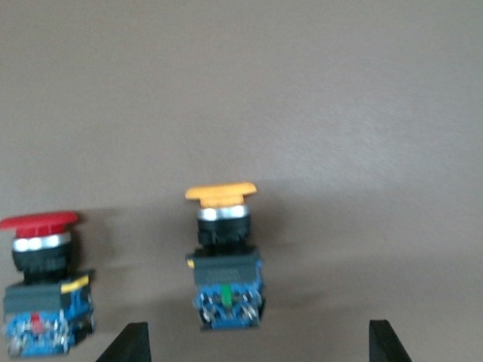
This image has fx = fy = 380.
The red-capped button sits fourteen centimetres from the gripper's fingertips.
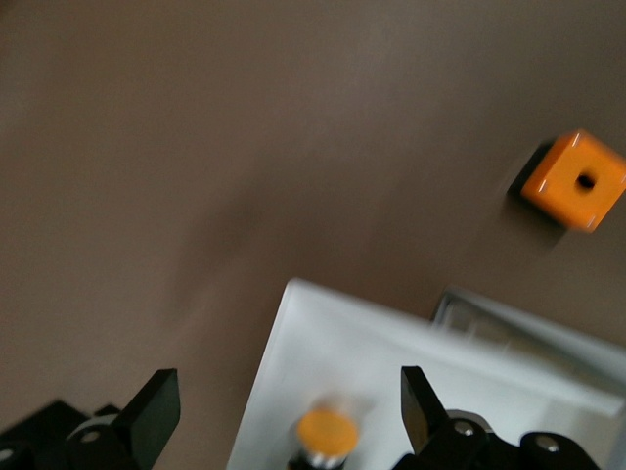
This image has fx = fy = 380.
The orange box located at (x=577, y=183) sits thirty-nine centimetres from the gripper's fingertips.
